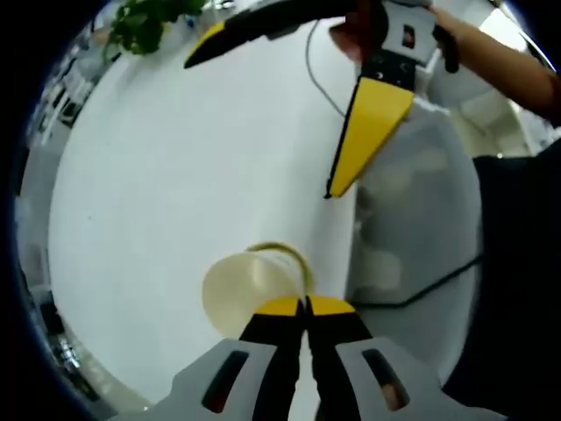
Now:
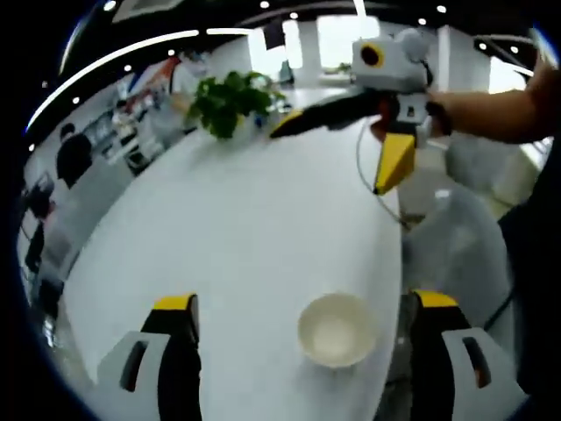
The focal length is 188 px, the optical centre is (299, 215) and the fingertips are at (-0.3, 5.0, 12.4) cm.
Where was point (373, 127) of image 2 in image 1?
[334, 31]
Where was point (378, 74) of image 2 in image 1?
out of view
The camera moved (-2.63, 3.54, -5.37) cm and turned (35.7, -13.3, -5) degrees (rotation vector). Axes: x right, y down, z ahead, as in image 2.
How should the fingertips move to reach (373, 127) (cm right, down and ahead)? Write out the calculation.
Match in image 1: (334, 31)
Lens distortion: too large to triangulate
Depth ≈ 20.1 cm
Right of the camera ≈ 9.2 cm
Down from the camera ≈ -10.9 cm
Offset = (right, down, depth) - fingertips = (9.2, -10.9, 20.1) - (-0.3, 5.0, 12.4) = (9.5, -15.9, 7.7) cm
Between the fingers? no
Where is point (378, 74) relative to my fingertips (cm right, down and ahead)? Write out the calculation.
Match in image 1: out of view, so can't triangulate
Depth ≈ 13.9 cm
Right of the camera ≈ 8.0 cm
Down from the camera ≈ -14.5 cm
Offset = (right, down, depth) - fingertips = (8.0, -14.5, 13.9) - (-0.3, 5.0, 12.4) = (8.3, -19.5, 1.5) cm
Between the fingers? no
